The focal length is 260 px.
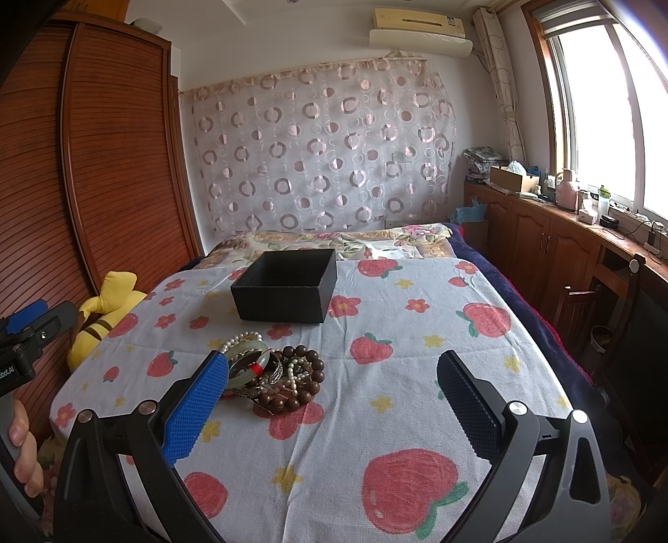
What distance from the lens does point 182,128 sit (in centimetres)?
175.9

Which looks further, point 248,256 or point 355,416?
point 248,256

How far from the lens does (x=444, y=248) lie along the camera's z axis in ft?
3.811

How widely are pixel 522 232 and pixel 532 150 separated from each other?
2.666 feet

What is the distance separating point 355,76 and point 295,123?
648 millimetres

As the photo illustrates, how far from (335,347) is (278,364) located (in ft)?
0.262

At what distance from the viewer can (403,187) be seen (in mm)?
2017

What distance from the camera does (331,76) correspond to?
160.0 centimetres

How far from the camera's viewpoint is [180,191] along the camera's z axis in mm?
1201

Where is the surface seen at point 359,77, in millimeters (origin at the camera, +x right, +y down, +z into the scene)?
(213, -1651, 1597)

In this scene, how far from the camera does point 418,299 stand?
0.369m

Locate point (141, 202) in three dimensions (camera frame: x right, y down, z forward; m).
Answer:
(-0.874, -0.360, 0.894)

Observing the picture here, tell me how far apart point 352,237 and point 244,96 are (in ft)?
5.232

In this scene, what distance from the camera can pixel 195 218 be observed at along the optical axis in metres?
2.179

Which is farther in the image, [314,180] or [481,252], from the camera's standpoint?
[314,180]

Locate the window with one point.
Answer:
(592, 104)

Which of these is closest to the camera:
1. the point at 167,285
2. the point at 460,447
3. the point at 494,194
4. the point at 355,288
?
the point at 460,447

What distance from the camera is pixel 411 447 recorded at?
174mm
